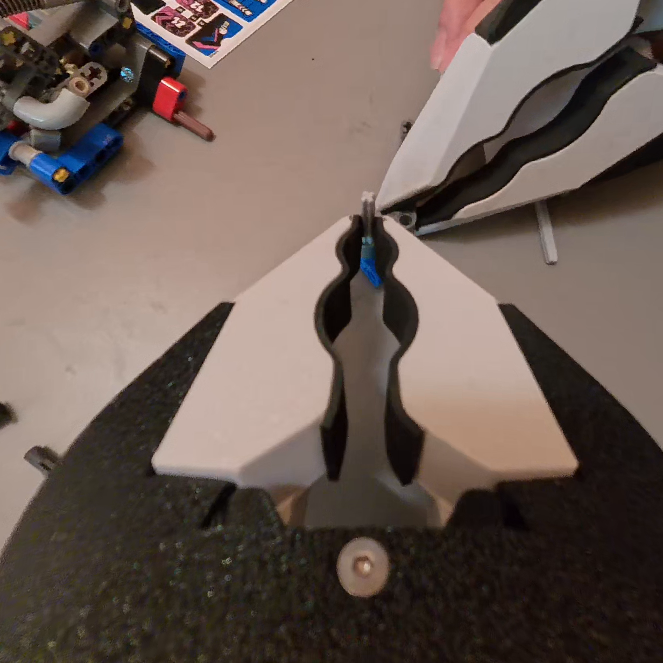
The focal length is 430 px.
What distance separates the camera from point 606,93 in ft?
0.385

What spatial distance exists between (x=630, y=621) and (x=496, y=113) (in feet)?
0.395

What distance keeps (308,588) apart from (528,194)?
136 mm

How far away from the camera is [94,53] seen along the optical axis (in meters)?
0.147

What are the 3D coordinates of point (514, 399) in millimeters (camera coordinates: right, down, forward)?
(32, 11, 75)

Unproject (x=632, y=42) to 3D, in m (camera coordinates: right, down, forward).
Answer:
(0.104, -0.099, 0.127)

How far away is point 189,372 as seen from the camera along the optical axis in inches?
3.32

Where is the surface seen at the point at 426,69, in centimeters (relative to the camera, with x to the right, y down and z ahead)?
(4.5, -12.3, 18.3)

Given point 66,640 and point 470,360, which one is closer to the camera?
point 66,640

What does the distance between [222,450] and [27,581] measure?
2.5cm

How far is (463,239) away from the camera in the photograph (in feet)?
0.544

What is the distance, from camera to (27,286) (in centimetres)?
15.9

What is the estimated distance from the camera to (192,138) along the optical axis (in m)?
0.172

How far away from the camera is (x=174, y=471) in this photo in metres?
0.070

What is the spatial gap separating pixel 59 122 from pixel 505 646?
0.168m

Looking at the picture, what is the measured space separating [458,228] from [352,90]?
0.079 meters

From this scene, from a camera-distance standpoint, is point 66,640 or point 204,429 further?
point 204,429

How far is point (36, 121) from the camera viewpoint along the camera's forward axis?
137 mm

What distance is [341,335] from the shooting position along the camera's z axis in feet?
0.517

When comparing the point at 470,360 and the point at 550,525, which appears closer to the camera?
the point at 550,525

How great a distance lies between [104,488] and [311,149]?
145 millimetres
